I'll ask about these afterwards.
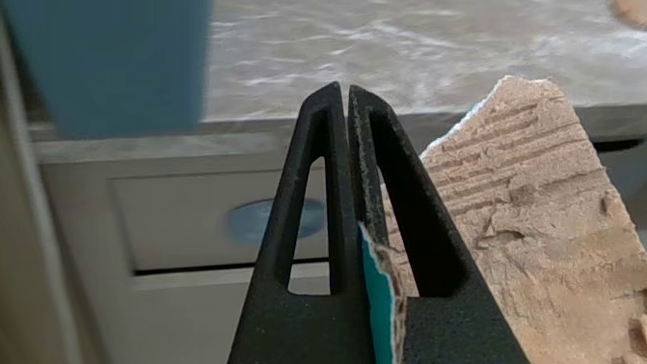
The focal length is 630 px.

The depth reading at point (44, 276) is five hundred eleven millimetres.
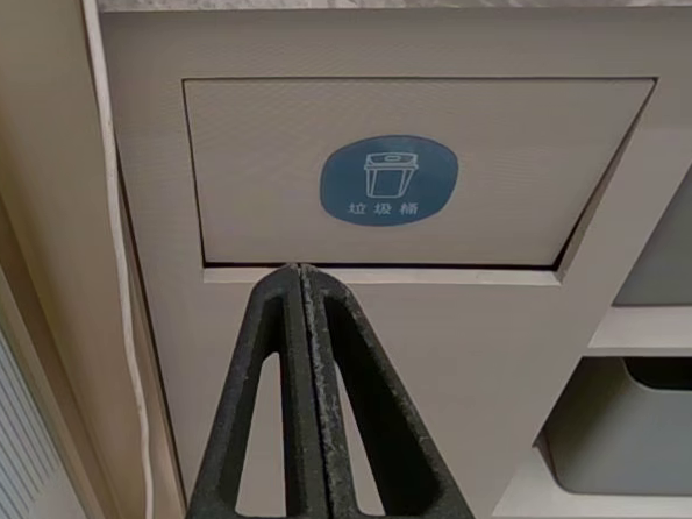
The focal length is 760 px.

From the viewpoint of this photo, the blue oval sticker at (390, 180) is five hundred eighty-six millimetres away.
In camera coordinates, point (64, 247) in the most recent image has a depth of five hundred twenty-three millimetres.
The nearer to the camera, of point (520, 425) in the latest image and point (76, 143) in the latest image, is point (76, 143) in the latest image.
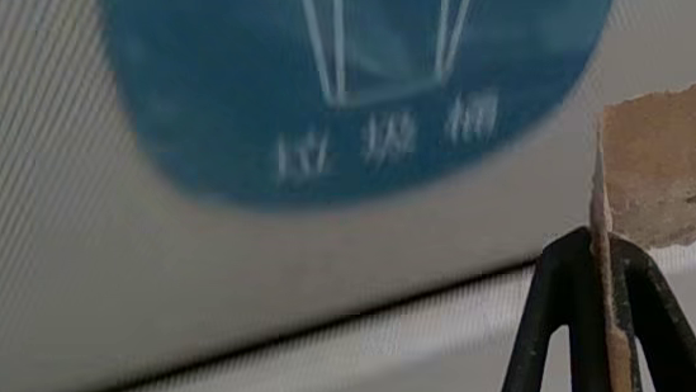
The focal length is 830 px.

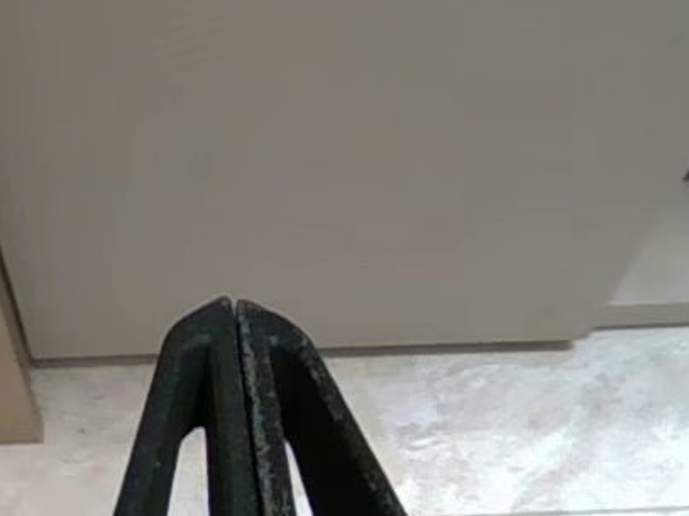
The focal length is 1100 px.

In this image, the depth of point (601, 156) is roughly six hundred seventy-one millimetres.
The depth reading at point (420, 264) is seven hundred forty-nine millimetres.
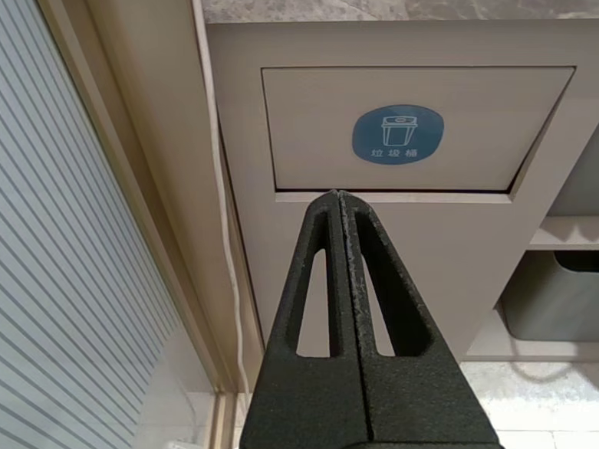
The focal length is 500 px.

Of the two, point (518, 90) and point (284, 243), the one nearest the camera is point (518, 90).
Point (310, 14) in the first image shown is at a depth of four hundred eighty-nine millimetres.
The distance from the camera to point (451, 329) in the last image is nine hundred thirty-two millimetres.
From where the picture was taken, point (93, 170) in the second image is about four hundred seventy-two millimetres away.
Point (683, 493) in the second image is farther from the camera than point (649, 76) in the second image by six hundred two millimetres.
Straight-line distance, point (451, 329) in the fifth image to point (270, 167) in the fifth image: five hundred thirty millimetres.
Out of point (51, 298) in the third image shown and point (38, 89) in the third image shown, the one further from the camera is point (51, 298) in the third image shown.
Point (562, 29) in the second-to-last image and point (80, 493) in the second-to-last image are four hundred thirty-eight millimetres apart.
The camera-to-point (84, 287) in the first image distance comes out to six hundred forty-four millimetres.
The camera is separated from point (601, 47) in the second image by five hundred one millimetres.
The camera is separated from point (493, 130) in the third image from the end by one hundred ninety-six millimetres.
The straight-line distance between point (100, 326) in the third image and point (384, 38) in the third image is ninety millimetres.
